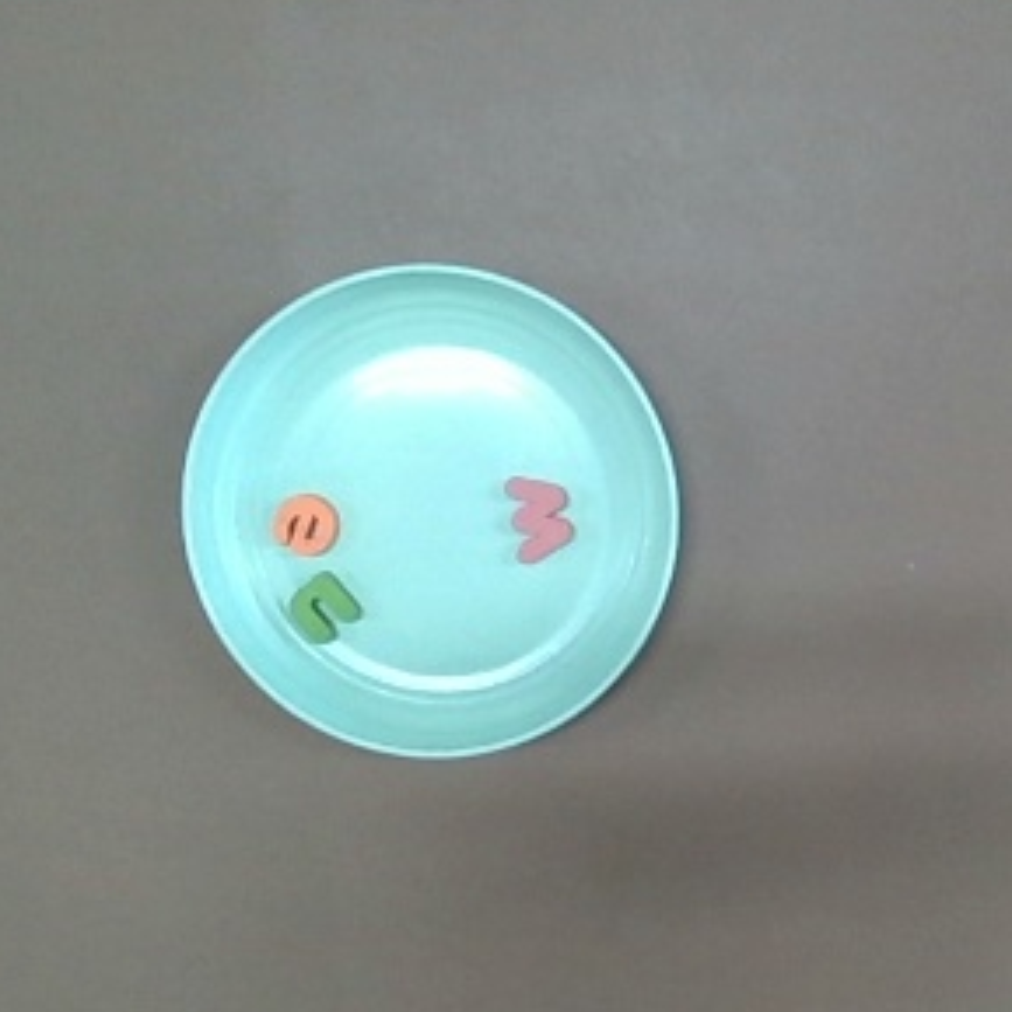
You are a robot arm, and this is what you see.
the blue plate measured width:
0.197 m
